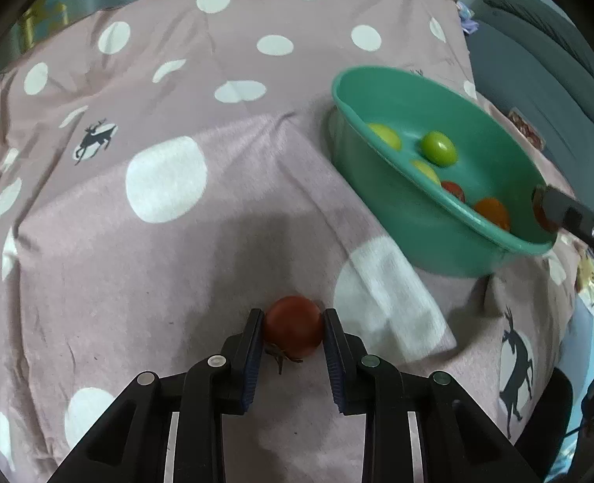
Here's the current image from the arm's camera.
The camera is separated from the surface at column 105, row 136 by 8.0 in.
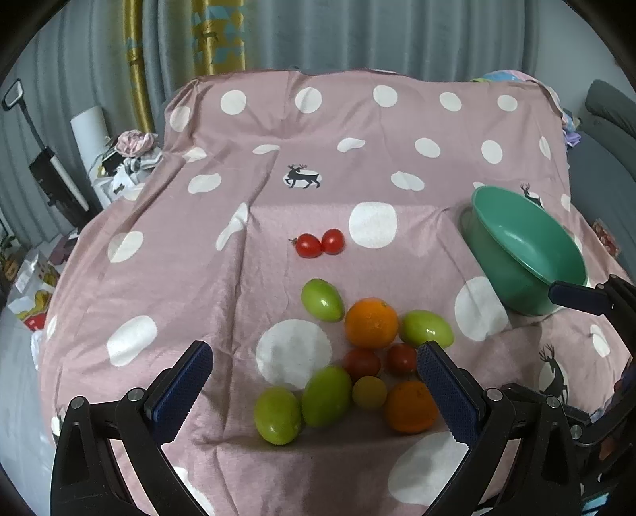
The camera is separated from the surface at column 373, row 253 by 11.7 in.
